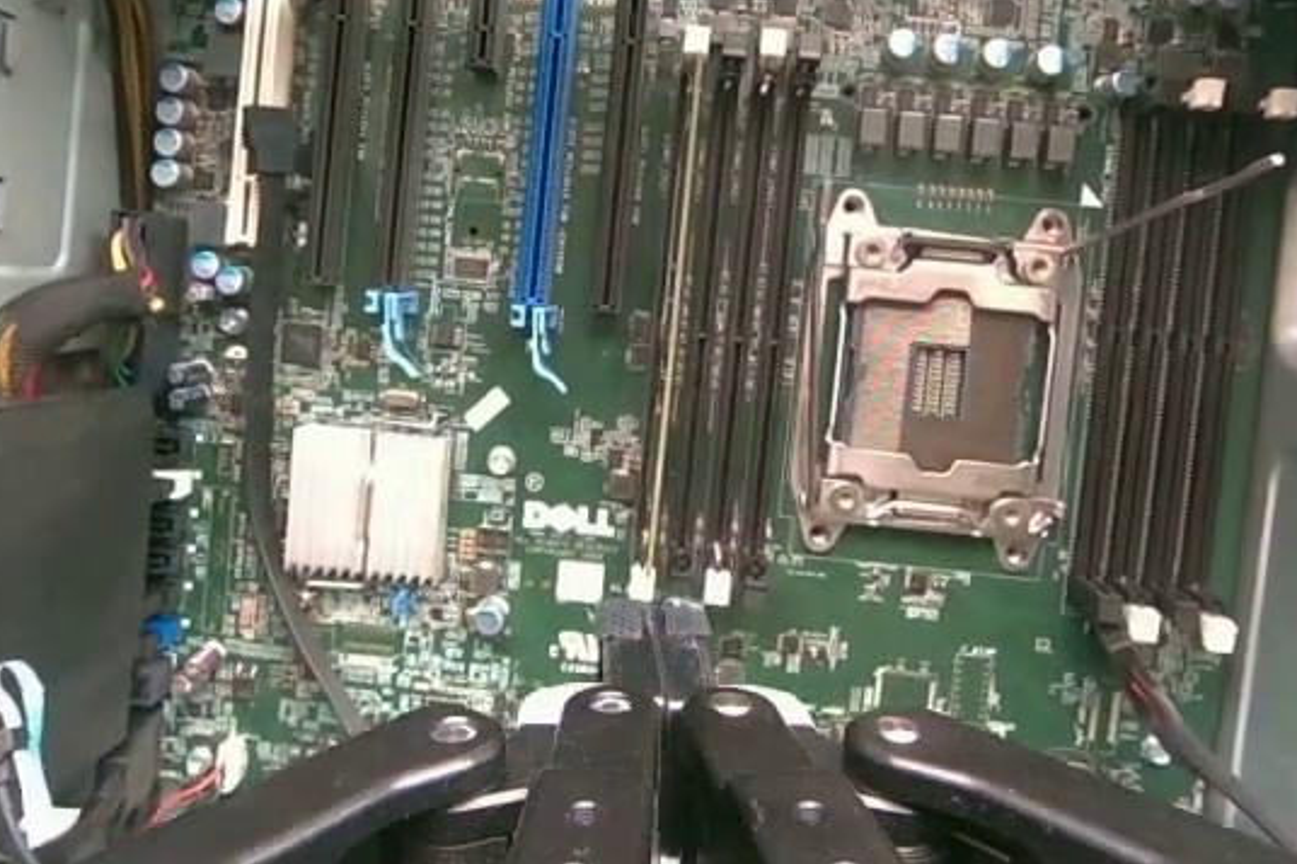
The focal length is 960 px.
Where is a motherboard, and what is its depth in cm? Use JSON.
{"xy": [707, 281], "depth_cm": 27.0}
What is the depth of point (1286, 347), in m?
0.263
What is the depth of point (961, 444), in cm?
26.8
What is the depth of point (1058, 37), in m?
0.268
